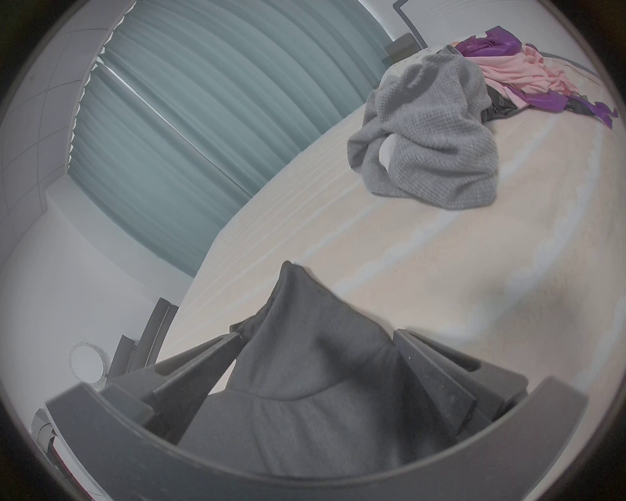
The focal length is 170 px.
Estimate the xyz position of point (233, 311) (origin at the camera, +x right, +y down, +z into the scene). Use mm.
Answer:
(-146, 111, 282)

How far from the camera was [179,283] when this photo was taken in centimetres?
191.0

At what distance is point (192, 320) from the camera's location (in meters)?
0.460

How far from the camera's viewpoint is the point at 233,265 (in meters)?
0.451

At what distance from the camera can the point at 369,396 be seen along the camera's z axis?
0.250 feet

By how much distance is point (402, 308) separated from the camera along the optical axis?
105mm

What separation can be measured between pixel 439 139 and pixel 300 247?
0.206 m

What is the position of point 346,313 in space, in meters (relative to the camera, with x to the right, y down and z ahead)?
(0.026, 0.049, 0.125)

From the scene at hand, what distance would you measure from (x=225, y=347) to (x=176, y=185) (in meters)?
1.879

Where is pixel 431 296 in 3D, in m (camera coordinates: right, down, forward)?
(0.079, 0.030, 0.096)

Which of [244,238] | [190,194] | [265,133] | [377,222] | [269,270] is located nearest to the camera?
[377,222]

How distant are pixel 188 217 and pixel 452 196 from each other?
2.033 m

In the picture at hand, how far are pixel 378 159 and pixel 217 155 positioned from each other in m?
1.450

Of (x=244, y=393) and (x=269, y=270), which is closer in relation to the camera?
(x=244, y=393)

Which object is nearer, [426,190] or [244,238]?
[426,190]

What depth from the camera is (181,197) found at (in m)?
1.375

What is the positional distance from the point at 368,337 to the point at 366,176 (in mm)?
180

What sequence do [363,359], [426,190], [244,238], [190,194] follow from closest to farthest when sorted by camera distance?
1. [363,359]
2. [426,190]
3. [244,238]
4. [190,194]

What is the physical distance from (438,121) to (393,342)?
0.513 ft

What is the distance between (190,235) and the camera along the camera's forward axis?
1.682 meters

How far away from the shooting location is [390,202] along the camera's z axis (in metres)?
0.171

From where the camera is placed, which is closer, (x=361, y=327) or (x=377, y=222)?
(x=361, y=327)

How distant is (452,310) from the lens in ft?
0.269
